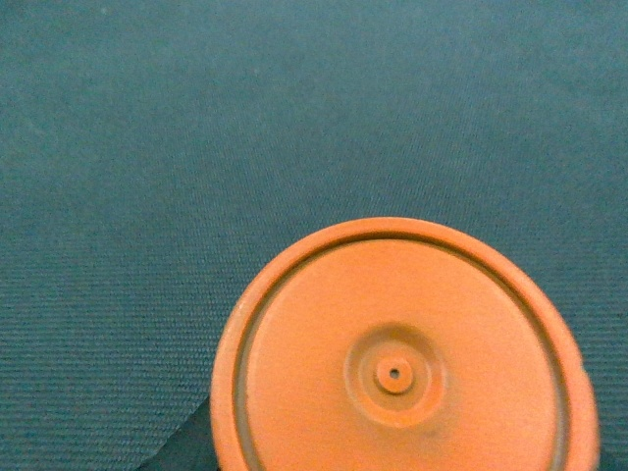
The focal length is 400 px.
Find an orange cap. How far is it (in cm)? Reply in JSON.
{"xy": [391, 345], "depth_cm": 6.4}
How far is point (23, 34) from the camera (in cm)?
36.8
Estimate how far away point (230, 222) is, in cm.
20.2
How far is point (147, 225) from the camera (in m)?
0.205
